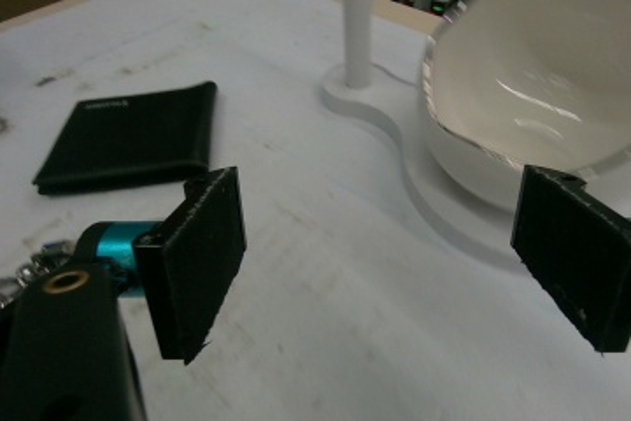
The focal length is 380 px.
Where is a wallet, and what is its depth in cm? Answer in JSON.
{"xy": [134, 141], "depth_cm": 26.8}
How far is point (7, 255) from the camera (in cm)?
23.0
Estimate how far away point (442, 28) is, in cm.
20.9
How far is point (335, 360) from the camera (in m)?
0.18
